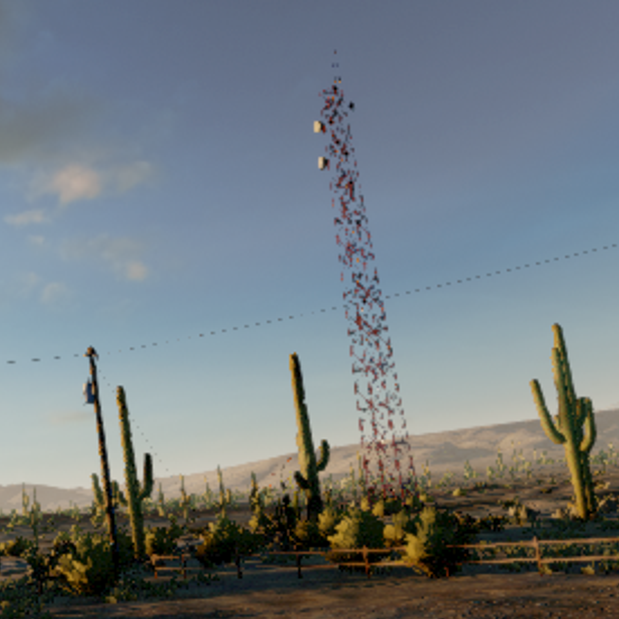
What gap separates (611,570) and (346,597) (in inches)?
240

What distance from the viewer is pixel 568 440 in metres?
35.1

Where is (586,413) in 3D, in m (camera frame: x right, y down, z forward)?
(12.73, 5.50, 35.62)

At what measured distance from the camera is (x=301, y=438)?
34431 millimetres

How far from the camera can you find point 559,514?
37.5 meters

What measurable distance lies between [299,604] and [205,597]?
4081 mm

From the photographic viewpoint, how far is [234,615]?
1536 cm

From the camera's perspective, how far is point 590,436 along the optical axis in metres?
37.1

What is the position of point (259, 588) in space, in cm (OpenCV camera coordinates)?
(-150, 849, 2020)

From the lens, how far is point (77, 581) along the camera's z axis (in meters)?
21.3

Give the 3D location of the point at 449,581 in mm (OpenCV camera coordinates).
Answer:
(3541, 7180, 18084)

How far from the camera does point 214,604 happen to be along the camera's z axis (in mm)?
17760

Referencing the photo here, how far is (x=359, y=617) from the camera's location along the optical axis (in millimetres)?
13246

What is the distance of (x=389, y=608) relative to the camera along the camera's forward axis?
14.0 meters
